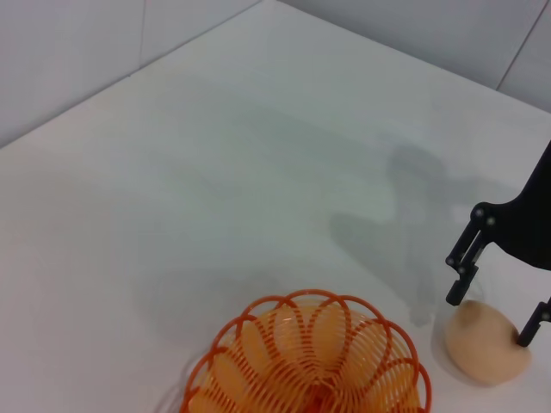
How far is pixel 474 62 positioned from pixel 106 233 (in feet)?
2.152

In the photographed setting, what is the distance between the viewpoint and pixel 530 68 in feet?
2.613

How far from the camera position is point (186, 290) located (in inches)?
15.33

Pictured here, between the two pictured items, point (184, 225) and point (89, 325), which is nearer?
point (89, 325)

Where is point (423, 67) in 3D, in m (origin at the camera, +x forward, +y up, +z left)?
(0.800, 0.214, -0.232)

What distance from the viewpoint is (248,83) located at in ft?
2.093

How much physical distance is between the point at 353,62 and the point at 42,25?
1.469ft

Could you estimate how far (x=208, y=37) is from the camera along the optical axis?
0.702m

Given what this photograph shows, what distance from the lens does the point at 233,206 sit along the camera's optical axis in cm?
47.0

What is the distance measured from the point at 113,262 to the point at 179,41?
359mm

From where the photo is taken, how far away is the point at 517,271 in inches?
19.71

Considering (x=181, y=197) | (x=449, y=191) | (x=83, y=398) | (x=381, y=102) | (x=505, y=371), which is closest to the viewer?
(x=83, y=398)

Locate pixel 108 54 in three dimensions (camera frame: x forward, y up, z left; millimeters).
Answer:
(534, 156, 162)

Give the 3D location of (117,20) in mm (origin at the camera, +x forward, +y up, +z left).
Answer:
(522, 186, 150)

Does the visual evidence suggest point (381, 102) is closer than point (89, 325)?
No

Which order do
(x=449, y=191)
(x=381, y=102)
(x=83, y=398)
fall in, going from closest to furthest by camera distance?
(x=83, y=398)
(x=449, y=191)
(x=381, y=102)

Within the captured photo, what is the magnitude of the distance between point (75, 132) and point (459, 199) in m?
0.395

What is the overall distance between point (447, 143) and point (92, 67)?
41.5 cm

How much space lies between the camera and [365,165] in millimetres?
569

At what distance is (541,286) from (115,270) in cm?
38.1

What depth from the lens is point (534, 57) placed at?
786mm

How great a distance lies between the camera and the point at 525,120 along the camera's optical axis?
0.748 m
